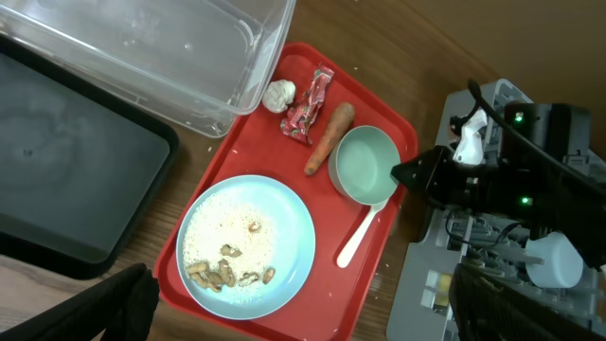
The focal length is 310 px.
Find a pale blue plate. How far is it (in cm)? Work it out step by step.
Position in the image: (258, 189)
Opposite edges: (245, 175), (245, 318)
Size in the image = 318 - 175 = 143 px
Actual size ≈ 18.3 cm
Distance from the camera = focal length × actual size / size in the image = 310 × 18.3 / 143 = 39.7 cm
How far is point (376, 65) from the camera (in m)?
0.546
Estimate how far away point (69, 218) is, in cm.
33.9
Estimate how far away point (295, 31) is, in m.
0.483
